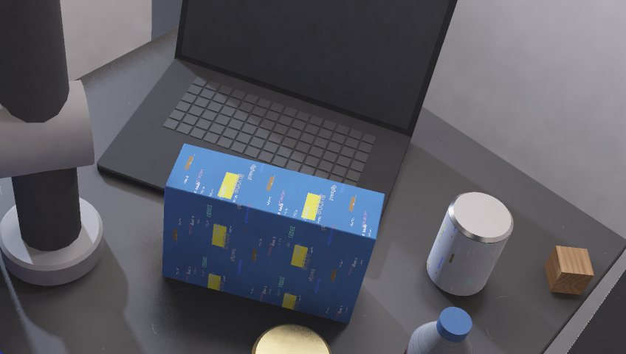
**Question:** Which is nearer to us in this shot, the box @ (x=268, y=232) or the laptop @ (x=289, y=89)?
**Answer:** the box

**Question:** What's the distance to the surface at (x=606, y=217) from the camera position?
**Answer:** 126.3 centimetres

**Question:** Could you estimate how far the block @ (x=568, y=270) is from the camera?
**Answer:** 99.0 centimetres

**Question:** I want to know how far the can @ (x=469, y=243) is from the camera.
**Answer:** 91.9 centimetres

**Question:** Say which is nearer to the lens: the surface at (x=429, y=0) or the surface at (x=52, y=17).
**Answer:** the surface at (x=52, y=17)

